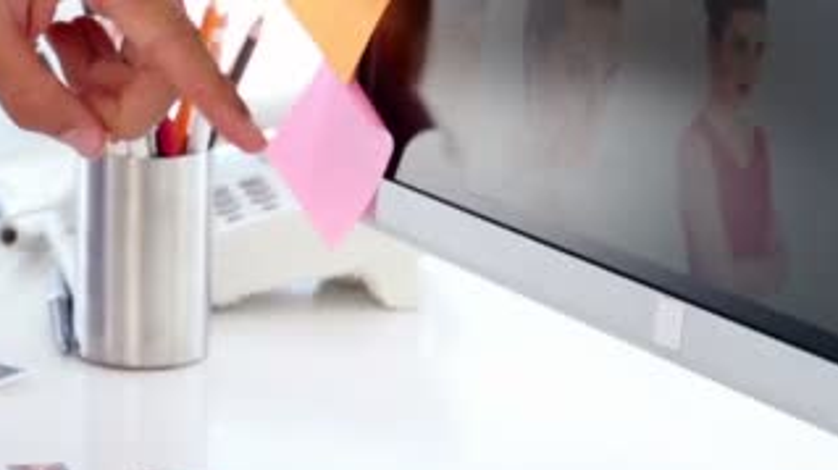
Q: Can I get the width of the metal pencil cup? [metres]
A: 0.06 m
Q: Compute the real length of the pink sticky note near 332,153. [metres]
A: 0.08 m
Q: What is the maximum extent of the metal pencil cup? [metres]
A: 0.10 m
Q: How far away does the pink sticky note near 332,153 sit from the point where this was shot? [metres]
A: 1.44 m
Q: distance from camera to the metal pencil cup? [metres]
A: 1.48 m
